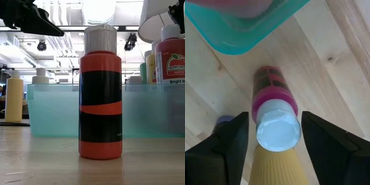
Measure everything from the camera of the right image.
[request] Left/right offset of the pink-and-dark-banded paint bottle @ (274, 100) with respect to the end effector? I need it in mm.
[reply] 3 mm to the left.
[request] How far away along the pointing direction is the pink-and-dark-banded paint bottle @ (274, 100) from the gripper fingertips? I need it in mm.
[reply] Approximately 6 mm.
